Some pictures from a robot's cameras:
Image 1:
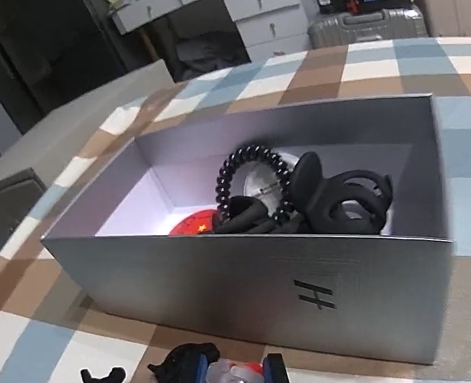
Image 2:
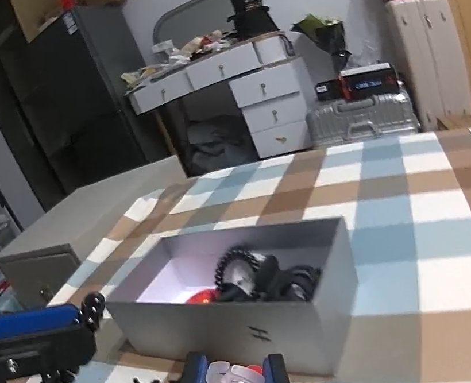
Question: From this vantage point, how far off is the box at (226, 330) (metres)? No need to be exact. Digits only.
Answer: 0.21

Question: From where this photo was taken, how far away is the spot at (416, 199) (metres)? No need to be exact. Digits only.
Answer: 0.36

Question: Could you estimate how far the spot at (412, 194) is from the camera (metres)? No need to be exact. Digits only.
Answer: 0.37

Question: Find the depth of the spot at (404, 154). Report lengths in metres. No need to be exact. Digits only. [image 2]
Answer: 0.48

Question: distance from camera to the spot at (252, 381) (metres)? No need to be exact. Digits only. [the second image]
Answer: 0.12

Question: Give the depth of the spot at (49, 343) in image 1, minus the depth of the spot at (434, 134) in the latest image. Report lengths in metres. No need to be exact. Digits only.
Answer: -0.33

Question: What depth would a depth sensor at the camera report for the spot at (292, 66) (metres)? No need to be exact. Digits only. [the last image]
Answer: 1.66

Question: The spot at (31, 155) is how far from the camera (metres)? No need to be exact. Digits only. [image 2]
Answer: 2.53

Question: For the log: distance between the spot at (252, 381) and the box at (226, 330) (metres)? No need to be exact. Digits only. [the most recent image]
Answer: 0.10

